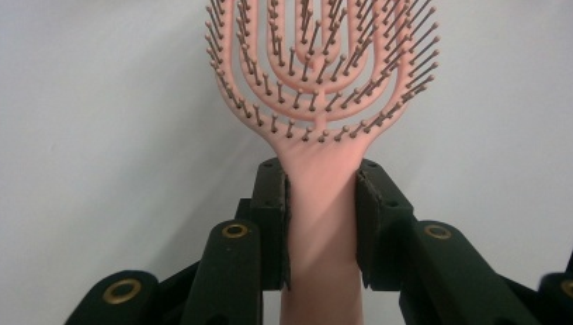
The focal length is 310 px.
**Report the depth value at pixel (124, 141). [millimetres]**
168 millimeters.

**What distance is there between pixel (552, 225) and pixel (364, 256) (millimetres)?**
151 millimeters.

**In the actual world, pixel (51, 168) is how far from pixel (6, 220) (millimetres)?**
31 millimeters.

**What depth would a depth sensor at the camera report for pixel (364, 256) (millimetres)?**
82 millimeters.

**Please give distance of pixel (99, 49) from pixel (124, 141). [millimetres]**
64 millimeters.

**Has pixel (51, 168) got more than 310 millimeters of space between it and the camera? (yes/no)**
No.

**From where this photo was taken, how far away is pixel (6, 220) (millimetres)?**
152 millimeters.

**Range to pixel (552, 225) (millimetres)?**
165 millimeters.

